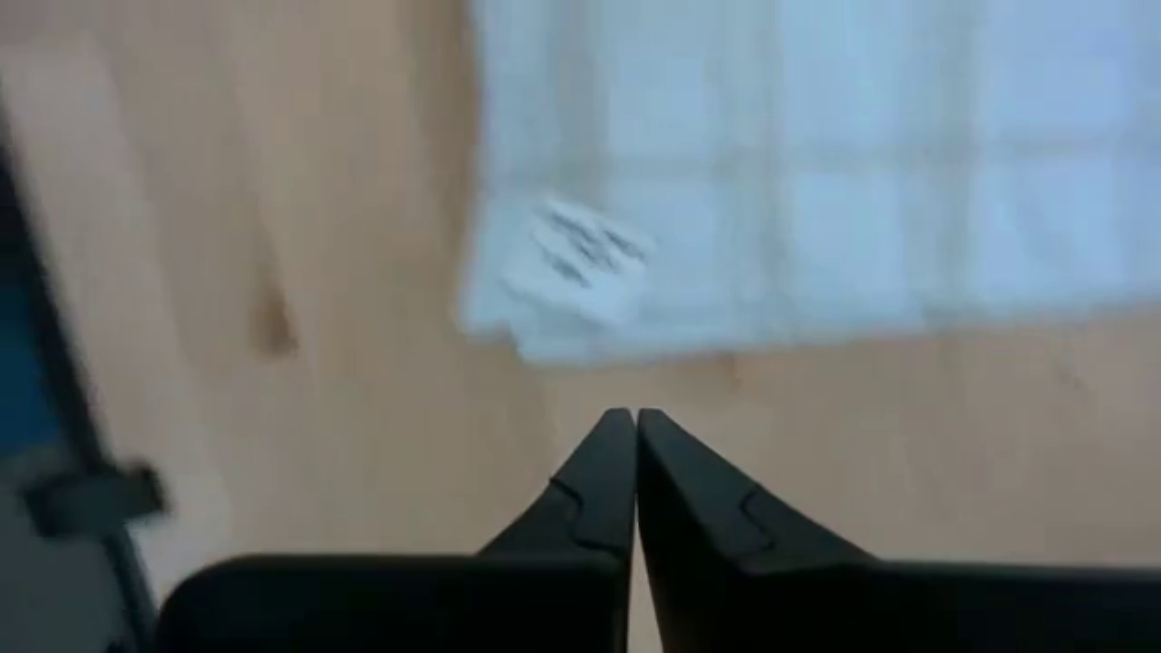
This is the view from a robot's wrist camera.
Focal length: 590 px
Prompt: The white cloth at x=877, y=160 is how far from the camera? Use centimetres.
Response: 20.8 cm

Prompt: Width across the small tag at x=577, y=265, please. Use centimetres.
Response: 4.9 cm

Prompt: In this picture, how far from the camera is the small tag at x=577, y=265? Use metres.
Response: 0.220 m

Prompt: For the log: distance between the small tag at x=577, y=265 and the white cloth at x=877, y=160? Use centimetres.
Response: 11.3 cm

